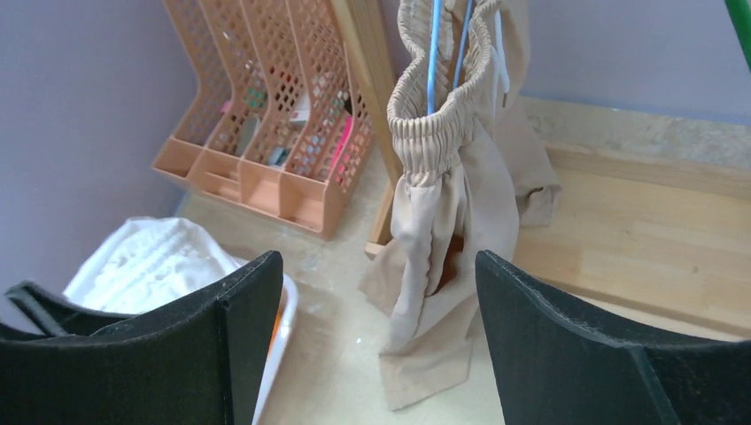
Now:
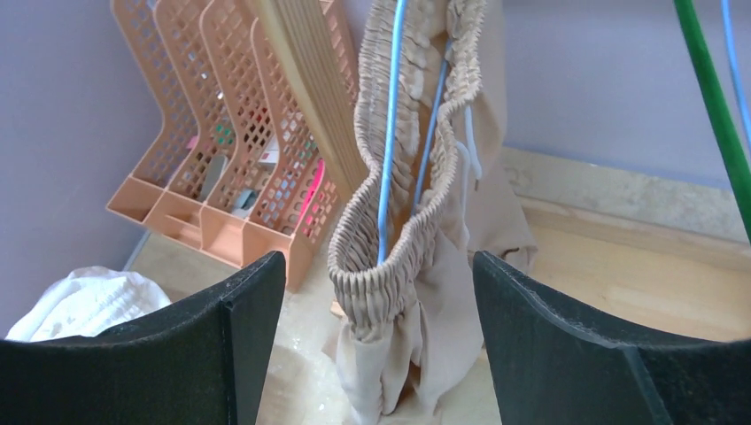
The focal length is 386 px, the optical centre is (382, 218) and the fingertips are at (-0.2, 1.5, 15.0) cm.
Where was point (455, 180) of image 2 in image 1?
[488, 71]
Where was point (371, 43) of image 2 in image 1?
out of view
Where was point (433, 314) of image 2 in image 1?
[474, 187]
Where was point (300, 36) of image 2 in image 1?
out of view
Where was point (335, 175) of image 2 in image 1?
[370, 105]
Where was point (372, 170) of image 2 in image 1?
[417, 55]
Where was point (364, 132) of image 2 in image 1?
[407, 30]
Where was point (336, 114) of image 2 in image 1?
[372, 37]
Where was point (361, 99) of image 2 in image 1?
[403, 4]
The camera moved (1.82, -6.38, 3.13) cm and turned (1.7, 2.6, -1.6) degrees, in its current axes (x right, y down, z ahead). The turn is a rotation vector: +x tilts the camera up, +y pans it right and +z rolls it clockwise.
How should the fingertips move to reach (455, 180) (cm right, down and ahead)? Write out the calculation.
Match in image 1: (488, 71)
Lens distortion: small
Without the rotation = (488, 71) rotated by (-1.7, -2.6, 1.6) degrees = (472, 88)
Shift in y = 88 − 180 = -92 px
Pixels from centre = 88 − 218 = -130 px
Depth = (focal length × move down − pixels from centre × move ahead) / shift = (386 × (-6.38) − (-130) × 3.13) / (-92) = (-2462.68 − (-406.9)) / (-92) = -2055.78 / (-92) = 22.3 cm
Right of the camera = (x − centre x) × depth / focal length = (455 − 382) × 22.3 / 386 = 4.2 cm
Down from the camera = (y − centre y) × depth / focal length = (180 − 218) × 22.3 / 386 = -2.2 cm
From the fingertips = (right, down, depth) − fingertips = (4.2, -2.2, 22.3) − (-0.2, 1.5, 15.0) = (4.4, -3.7, 7.3) cm
Between the fingers? no
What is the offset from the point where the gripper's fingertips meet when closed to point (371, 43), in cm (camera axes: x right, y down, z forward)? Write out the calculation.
Match in image 1: out of view, so can't triangulate
Depth by eye ≈ 23.6 cm
Right of the camera = (x − centre x) × depth / focal length = (371 − 382) × 23.6 / 386 = -0.7 cm
Down from the camera = (y − centre y) × depth / focal length = (43 − 218) × 23.6 / 386 = -10.7 cm
From the fingertips = (right, down, depth) − fingertips = (-0.7, -10.7, 23.6) − (-0.2, 1.5, 15.0) = (-0.5, -12.2, 8.6) cm
Between the fingers? no
